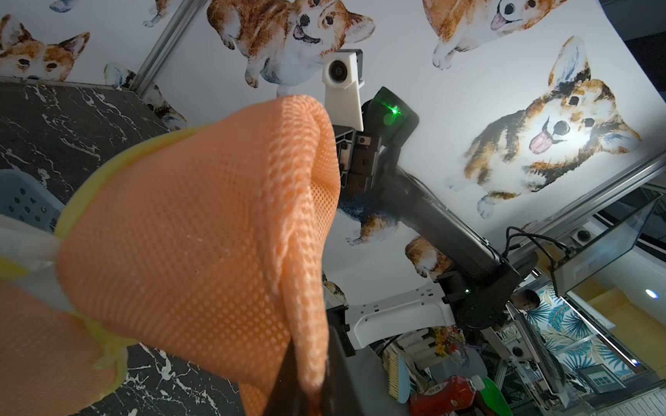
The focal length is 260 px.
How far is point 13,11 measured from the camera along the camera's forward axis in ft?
1.22

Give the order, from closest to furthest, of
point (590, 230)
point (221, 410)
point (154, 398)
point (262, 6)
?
1. point (154, 398)
2. point (221, 410)
3. point (262, 6)
4. point (590, 230)

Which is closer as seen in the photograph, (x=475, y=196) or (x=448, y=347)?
(x=475, y=196)

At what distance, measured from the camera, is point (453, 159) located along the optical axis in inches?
27.74

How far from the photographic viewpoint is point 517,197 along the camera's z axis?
0.72 meters

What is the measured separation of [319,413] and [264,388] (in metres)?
0.04

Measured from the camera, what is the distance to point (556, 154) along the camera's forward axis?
0.68m

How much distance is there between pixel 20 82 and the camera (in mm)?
435

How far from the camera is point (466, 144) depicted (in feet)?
2.26

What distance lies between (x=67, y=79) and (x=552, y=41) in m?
1.10

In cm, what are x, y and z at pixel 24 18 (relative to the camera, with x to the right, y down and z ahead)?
(-52.8, -30.4, 39.0)

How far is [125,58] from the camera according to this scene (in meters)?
0.61

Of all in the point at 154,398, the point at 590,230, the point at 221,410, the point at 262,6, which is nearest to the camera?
the point at 154,398

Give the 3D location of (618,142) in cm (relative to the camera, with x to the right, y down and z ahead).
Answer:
(67.1, -14.6, 65.2)

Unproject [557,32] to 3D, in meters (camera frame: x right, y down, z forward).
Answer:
(0.502, -0.371, 0.598)

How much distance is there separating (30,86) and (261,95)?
457 millimetres

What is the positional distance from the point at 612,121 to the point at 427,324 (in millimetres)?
628

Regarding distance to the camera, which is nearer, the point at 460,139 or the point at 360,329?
the point at 360,329

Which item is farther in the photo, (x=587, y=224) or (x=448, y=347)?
(x=448, y=347)

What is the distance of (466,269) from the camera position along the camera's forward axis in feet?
1.59

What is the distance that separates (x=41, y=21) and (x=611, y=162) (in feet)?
4.06

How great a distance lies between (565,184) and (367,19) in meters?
0.63

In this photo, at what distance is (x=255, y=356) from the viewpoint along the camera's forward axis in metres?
0.09
